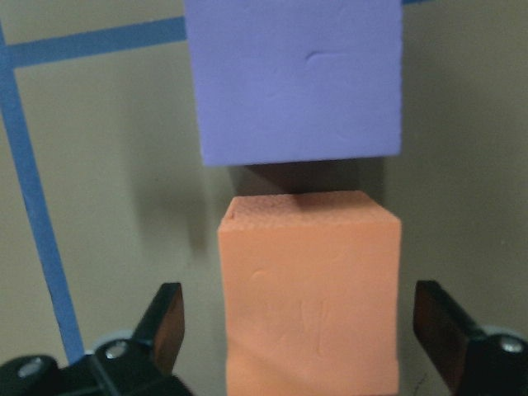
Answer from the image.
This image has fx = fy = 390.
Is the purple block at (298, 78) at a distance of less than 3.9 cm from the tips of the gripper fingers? No
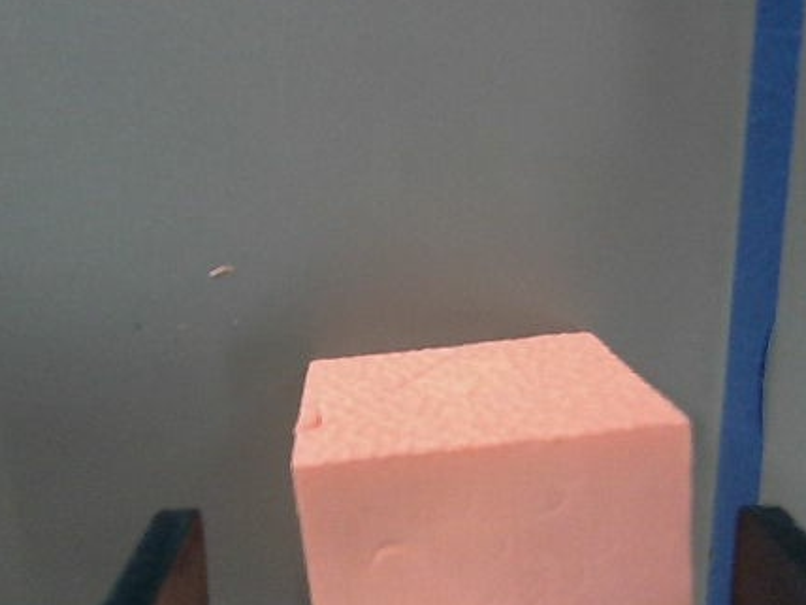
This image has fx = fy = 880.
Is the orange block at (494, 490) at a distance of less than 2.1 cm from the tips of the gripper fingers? No
